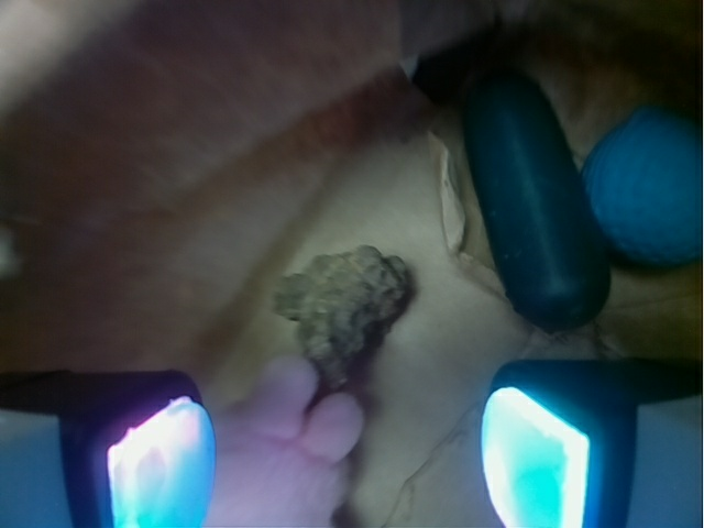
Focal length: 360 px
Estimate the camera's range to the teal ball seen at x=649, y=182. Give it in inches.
~3.1 inches
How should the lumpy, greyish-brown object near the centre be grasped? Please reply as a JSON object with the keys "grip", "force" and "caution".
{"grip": "close the fingers around its widest, most solid part", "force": "gentle", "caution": "the uneven surface may crumble or slip"}
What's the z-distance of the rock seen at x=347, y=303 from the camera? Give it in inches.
~3.6 inches
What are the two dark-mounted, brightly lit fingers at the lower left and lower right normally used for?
Gripping and holding objects.
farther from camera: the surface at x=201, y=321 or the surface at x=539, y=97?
The surface at x=201, y=321
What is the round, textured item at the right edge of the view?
It is a blue ball with a textured surface.
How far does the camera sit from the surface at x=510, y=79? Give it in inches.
~3.8 inches
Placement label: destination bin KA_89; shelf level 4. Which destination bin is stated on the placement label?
Bin KA_89.
